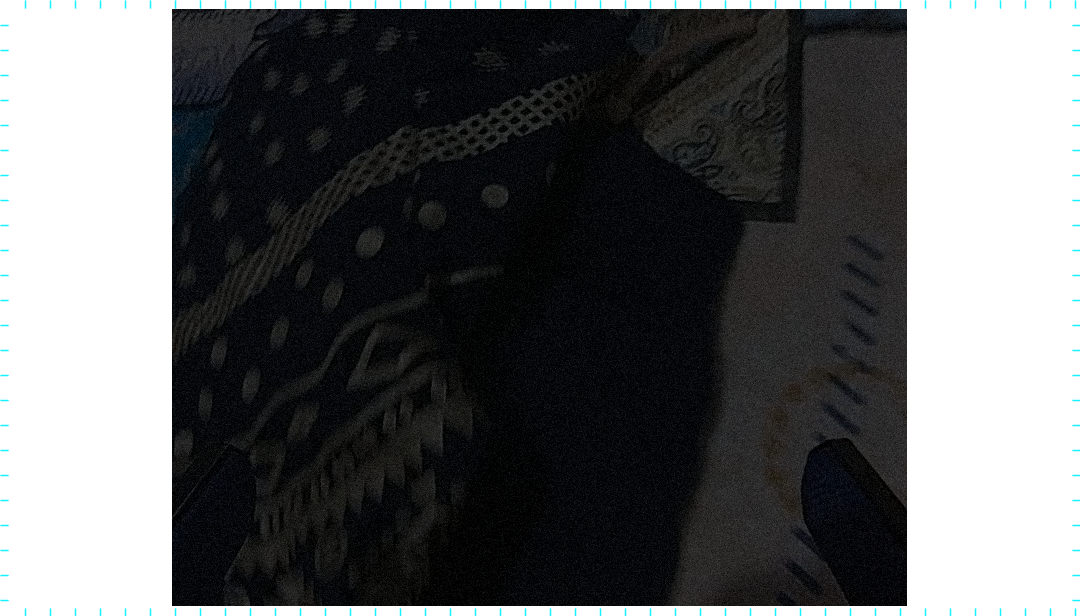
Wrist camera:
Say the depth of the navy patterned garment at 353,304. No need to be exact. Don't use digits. One hundred eighty-one millimetres
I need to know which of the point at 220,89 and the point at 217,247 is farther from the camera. The point at 220,89
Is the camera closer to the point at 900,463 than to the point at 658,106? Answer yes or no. Yes
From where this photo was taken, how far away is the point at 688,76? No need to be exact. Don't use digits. Two hundred forty-eight millimetres
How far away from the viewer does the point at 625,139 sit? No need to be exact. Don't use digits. Two hundred twenty-seven millimetres
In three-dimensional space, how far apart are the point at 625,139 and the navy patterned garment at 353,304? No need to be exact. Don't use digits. One hundred thirteen millimetres
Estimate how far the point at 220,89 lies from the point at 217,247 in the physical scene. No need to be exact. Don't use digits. Two hundred sixty-six millimetres
